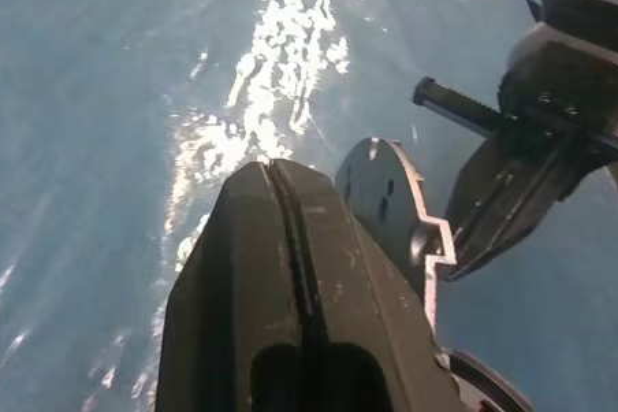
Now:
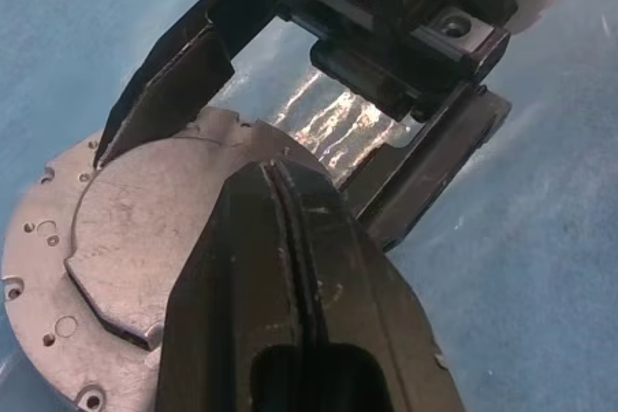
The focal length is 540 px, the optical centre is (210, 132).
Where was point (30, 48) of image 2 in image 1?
[69, 207]
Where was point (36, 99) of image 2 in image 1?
[88, 276]
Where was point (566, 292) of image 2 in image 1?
out of view
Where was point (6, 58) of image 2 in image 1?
[43, 219]
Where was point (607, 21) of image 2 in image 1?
hidden
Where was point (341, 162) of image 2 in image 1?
hidden
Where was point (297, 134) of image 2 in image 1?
hidden
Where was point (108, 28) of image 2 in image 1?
[148, 182]
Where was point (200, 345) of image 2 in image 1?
on the gripper
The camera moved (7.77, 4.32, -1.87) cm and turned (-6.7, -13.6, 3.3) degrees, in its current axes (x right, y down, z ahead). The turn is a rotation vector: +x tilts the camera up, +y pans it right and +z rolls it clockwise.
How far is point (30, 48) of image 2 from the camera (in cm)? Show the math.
Same point in image 1: (69, 207)
Lens distortion: small
With the camera's turn undone = (69, 207) rotated by (6.7, 13.6, -3.3) degrees = (204, 146)
Parallax in x = 204 - 30 = 174 px
Pixels from centre = 204 - 210 = -6 px
Depth = (focal length * move right - pixels from centre * move ahead) / parallax = (540 * 7.77 - (-6) * (-1.87)) / 174 = (4195.8 - 11.22) / 174 = 4184.58 / 174 = 24.0 cm
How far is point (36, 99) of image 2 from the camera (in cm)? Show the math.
Same point in image 1: (88, 276)
Lens distortion: small
With the camera's turn undone = (88, 276) rotated by (6.7, 13.6, -3.3) degrees = (226, 210)
Parallax in x = 226 - 36 = 190 px
Pixels from centre = 226 - 210 = 16 px
Depth = (focal length * move right - pixels from centre * move ahead) / parallax = (540 * 7.77 - 16 * (-1.87)) / 190 = (4195.8 - (-29.92)) / 190 = 4225.72 / 190 = 22.2 cm
